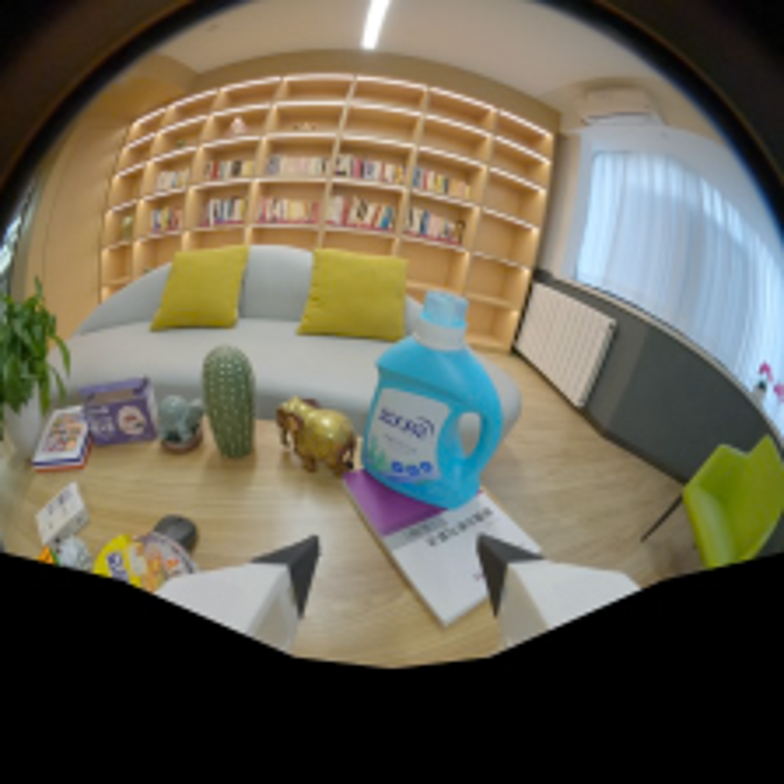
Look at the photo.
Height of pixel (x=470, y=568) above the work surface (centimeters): 1.6
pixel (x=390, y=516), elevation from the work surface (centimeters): 2.0
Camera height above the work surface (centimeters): 35.0
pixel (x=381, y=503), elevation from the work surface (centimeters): 2.0
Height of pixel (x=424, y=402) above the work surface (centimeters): 17.5
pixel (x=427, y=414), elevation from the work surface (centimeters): 16.1
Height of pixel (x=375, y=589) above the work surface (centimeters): 0.0
